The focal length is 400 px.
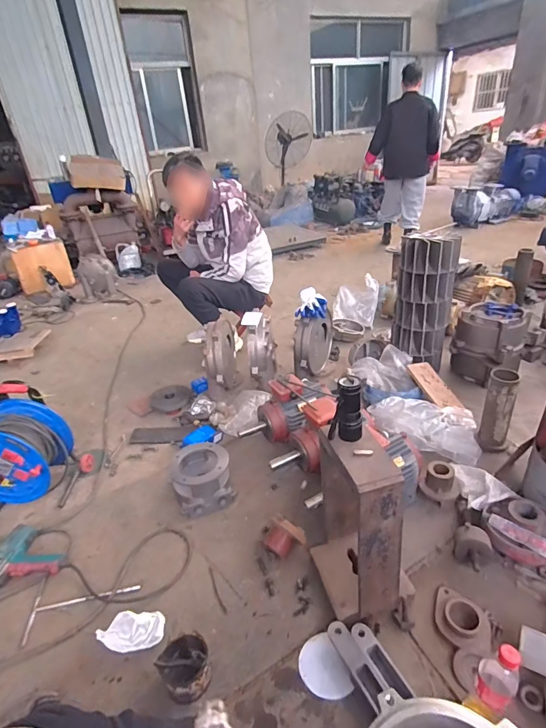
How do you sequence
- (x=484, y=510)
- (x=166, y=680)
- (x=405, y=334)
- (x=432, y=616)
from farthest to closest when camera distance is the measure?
1. (x=405, y=334)
2. (x=484, y=510)
3. (x=432, y=616)
4. (x=166, y=680)

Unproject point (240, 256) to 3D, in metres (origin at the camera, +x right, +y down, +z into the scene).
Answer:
(-0.160, -0.525, 1.953)

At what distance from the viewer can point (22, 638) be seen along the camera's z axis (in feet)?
3.119

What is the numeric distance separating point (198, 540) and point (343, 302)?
5.486 ft

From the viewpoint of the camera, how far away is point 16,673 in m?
0.891

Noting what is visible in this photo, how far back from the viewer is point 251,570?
3.597ft

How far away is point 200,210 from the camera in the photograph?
190.3cm

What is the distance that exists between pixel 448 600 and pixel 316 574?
12.44 inches

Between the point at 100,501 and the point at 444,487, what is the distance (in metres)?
1.100

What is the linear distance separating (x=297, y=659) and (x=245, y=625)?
14.4cm

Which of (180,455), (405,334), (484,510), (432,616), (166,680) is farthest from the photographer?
(405,334)

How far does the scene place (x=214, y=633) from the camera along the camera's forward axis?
964 millimetres

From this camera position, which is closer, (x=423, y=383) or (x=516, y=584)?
(x=516, y=584)

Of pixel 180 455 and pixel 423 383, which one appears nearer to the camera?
pixel 180 455

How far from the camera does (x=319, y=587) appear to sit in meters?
1.027

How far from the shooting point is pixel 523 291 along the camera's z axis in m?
2.351

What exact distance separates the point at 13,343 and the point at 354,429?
87.34 inches

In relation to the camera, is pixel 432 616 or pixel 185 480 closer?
pixel 432 616

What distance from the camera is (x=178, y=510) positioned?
127.9cm

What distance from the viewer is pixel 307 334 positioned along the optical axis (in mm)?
1693

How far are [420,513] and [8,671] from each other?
1089 millimetres

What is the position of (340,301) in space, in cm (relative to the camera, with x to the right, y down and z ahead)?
(41.1, -38.4, 245.9)

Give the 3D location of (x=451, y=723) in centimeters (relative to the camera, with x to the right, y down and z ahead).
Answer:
(18.1, 36.4, 41.4)
